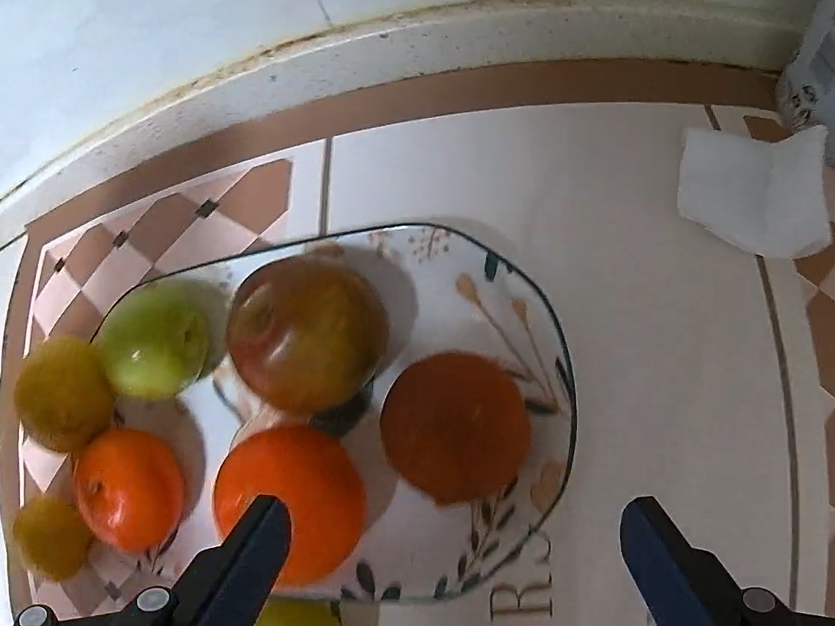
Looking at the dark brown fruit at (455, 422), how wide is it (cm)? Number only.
4.9
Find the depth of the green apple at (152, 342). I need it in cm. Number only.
18.2
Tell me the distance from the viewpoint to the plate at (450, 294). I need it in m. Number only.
0.204
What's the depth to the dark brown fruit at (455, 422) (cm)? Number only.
14.9
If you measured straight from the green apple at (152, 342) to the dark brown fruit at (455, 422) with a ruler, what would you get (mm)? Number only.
143
